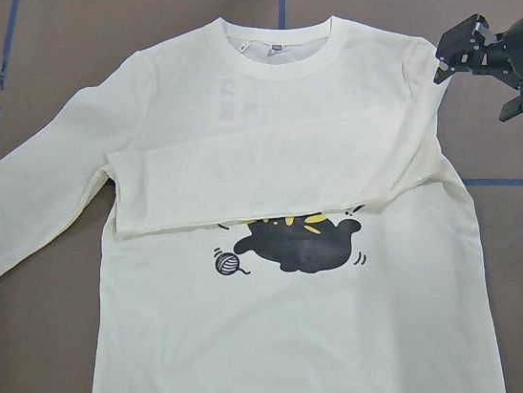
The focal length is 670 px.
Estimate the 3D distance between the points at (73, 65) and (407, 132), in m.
0.489
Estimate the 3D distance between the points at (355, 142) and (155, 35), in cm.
34.1
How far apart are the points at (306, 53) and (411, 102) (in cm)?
17.1
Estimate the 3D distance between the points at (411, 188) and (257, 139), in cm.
22.2
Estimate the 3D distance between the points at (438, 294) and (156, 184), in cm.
39.7
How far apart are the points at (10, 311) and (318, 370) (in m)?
0.389
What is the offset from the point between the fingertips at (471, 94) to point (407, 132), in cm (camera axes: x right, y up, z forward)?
-5.1, -1.7, 13.6
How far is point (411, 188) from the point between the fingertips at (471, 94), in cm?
16.7
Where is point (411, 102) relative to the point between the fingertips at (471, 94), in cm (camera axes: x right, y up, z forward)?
-4.0, 3.0, 16.7
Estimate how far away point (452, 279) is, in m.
0.849
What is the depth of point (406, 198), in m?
0.892
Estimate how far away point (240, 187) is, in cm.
89.1
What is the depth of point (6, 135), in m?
0.925
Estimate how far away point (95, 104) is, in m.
0.918
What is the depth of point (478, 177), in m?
0.902
